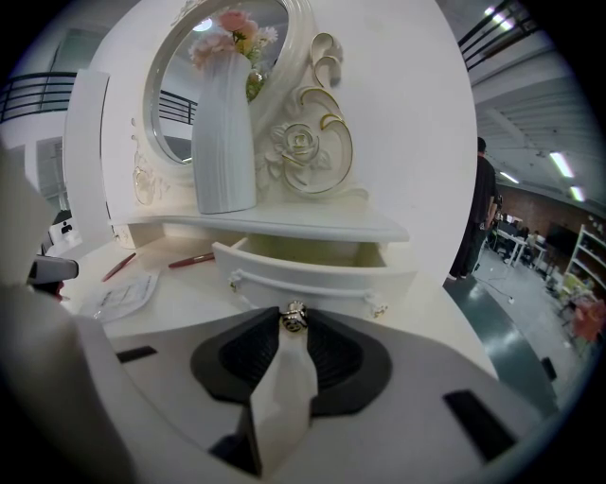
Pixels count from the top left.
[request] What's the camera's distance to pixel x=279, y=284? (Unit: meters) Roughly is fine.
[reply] Roughly 0.11 m
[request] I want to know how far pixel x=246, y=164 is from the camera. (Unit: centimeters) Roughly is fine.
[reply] Roughly 17 cm
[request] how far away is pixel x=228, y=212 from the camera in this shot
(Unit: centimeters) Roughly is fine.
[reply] Roughly 18 cm
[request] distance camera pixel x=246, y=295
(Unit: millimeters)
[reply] Roughly 123 mm
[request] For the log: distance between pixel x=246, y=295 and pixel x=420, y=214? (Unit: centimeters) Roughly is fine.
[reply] Roughly 32 cm
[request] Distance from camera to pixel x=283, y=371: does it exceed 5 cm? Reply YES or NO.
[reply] YES
